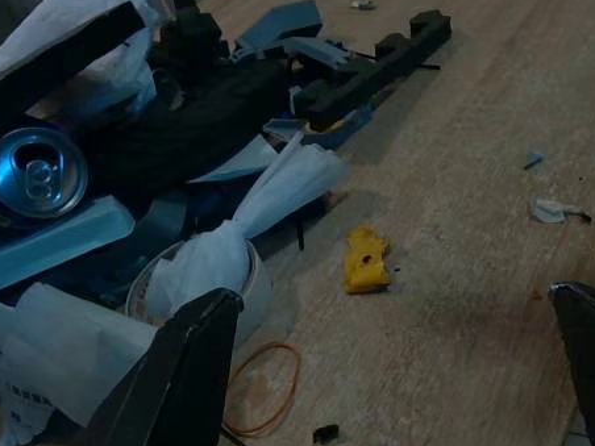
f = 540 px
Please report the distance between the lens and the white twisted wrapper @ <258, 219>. approximately 12.7 in
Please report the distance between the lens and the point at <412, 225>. approximately 12.6 in
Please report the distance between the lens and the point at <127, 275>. approximately 13.5 in
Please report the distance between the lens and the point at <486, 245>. approximately 11.4 in
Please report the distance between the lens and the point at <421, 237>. approximately 12.2 in
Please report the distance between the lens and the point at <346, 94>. approximately 15.4 in
